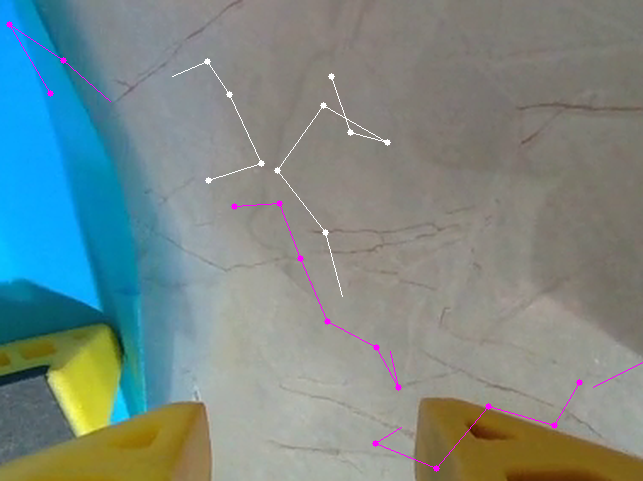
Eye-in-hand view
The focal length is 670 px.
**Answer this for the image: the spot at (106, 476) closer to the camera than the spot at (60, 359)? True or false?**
True

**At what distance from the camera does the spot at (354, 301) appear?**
Around 13.7 cm.

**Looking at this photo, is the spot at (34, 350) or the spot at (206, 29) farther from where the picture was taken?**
The spot at (34, 350) is more distant.

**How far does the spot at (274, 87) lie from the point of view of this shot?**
Roughly 12.9 cm.

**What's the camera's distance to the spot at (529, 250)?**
10.5 cm or so.

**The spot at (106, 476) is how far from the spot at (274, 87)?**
Around 8.0 cm.

